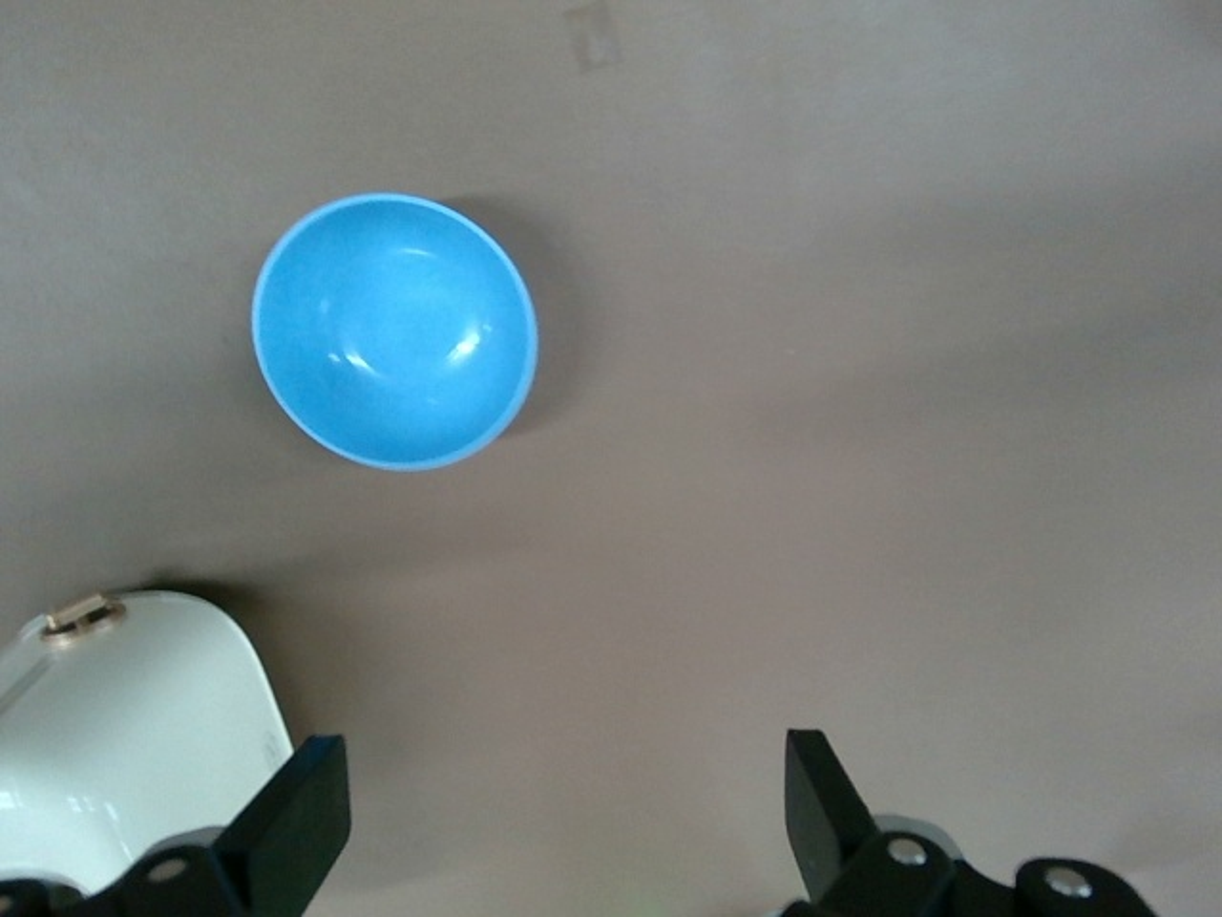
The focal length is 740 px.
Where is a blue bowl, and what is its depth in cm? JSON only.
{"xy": [396, 339], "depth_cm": 40.4}
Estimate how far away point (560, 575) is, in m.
0.475
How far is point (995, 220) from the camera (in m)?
0.432
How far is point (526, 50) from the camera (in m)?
0.376
